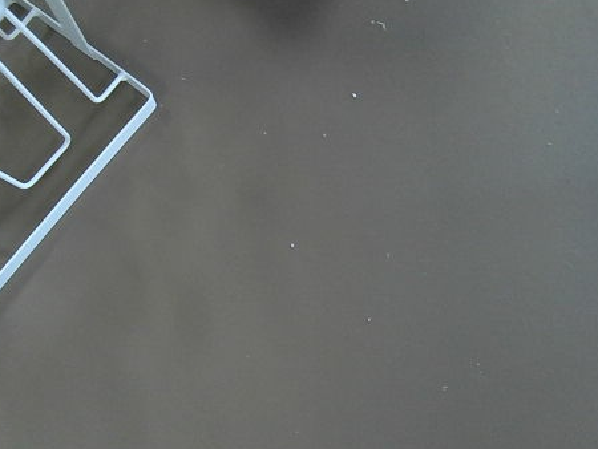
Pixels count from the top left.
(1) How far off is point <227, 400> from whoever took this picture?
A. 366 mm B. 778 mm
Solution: A
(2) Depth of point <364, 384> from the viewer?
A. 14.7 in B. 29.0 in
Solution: A
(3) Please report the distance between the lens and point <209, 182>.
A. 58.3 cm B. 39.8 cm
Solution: B
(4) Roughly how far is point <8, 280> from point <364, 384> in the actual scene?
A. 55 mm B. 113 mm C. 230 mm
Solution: C
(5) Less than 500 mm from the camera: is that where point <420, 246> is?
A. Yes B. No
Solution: A
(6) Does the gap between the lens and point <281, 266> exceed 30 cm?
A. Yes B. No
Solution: A
